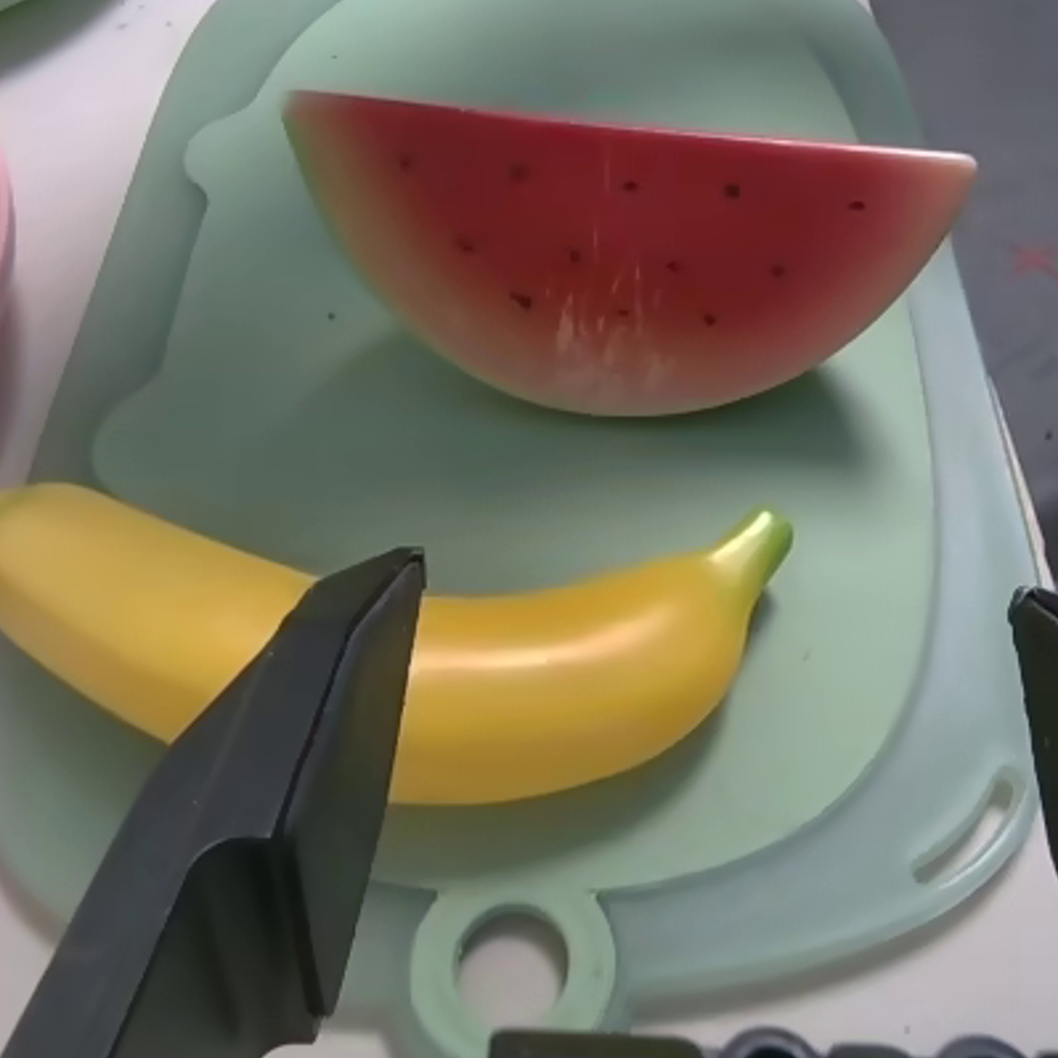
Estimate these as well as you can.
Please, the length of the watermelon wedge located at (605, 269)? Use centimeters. 11.2 centimeters
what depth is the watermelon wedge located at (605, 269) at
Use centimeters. 20.9 centimeters
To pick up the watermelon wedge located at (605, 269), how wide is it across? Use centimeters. 6.0 centimeters
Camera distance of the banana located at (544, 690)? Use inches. 6.8 inches
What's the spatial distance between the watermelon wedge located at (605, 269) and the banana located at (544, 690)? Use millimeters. 88 millimeters
